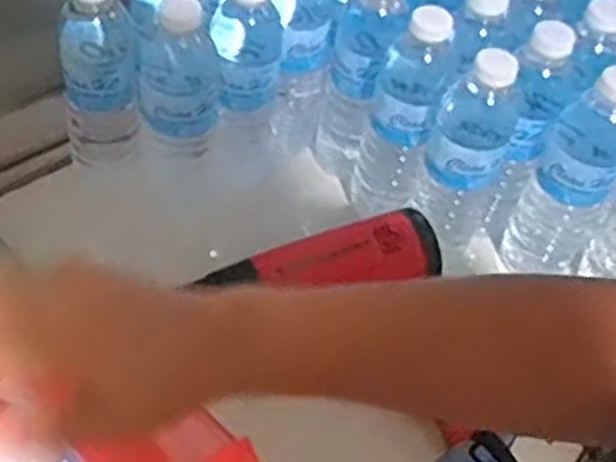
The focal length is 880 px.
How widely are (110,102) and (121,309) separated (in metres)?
0.37

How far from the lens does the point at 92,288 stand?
14.10 inches

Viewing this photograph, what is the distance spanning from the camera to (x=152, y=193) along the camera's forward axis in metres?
0.77

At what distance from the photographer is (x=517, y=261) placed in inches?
30.93

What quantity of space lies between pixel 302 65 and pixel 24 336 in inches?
18.52

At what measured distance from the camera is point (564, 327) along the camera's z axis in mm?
410

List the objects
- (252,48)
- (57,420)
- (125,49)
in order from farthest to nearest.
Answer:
(252,48), (125,49), (57,420)

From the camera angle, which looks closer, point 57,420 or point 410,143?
point 57,420

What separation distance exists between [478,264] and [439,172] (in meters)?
0.16

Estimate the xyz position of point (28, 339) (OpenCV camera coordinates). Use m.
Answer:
(-0.107, 0.041, 0.328)

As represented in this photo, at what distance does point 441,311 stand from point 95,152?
420 millimetres

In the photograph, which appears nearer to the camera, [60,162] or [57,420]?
[57,420]

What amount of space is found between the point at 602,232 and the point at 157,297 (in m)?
0.49

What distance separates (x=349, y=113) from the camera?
2.592ft

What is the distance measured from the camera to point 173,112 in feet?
2.25

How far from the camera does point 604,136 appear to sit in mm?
729

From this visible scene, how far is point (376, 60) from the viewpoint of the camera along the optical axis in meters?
0.74

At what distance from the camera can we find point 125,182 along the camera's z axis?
30.16 inches

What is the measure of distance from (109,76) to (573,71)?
363 millimetres

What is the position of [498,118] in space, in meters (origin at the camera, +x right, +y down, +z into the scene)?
(0.150, -0.089, 0.710)

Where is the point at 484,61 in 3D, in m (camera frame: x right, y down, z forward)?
(0.123, -0.119, 0.632)

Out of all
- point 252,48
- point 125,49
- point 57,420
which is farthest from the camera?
point 252,48
